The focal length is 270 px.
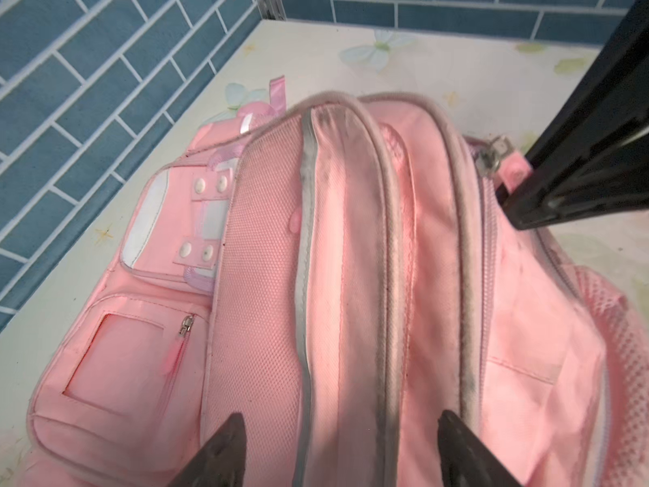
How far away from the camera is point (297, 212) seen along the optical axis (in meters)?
0.145

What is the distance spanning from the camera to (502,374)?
0.345ft

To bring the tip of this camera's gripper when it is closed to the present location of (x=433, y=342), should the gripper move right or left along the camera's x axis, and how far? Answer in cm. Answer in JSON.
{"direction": "right", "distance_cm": 3.5}

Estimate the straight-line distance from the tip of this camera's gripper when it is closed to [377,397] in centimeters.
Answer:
1.6

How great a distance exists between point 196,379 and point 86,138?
0.380m

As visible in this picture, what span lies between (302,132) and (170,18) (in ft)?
1.491

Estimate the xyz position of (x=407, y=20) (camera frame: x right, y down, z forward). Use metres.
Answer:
(0.143, -0.352, 0.475)

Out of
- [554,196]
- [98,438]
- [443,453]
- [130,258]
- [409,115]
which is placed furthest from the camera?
[130,258]

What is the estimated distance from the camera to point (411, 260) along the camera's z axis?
109mm

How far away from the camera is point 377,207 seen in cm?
11.1

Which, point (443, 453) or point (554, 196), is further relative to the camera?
point (554, 196)

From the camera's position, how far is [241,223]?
0.177 m

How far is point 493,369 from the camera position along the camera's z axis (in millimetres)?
105

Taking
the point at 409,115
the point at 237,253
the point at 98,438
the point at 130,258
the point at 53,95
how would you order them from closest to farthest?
1. the point at 409,115
2. the point at 237,253
3. the point at 98,438
4. the point at 130,258
5. the point at 53,95

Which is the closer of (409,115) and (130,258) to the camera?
(409,115)

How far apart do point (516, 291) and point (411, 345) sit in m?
0.048

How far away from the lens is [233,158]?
235 millimetres

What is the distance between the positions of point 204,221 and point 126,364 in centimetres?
12.1

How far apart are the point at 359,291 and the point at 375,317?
0.013m

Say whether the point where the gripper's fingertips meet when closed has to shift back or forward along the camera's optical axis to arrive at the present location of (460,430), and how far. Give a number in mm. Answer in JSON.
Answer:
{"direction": "back", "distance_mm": 18}

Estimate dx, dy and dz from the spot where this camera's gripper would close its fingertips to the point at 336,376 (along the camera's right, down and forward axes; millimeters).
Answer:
(-1, -2, 23)

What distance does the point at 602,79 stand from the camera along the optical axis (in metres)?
0.087

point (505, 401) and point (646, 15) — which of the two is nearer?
point (646, 15)

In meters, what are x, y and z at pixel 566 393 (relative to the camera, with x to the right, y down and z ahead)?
(0.106, 0.061, 0.108)

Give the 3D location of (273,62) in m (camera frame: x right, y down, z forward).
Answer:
(-0.084, -0.286, 0.487)

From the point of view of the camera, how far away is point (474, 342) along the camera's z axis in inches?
3.58

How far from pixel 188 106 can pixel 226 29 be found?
0.504ft
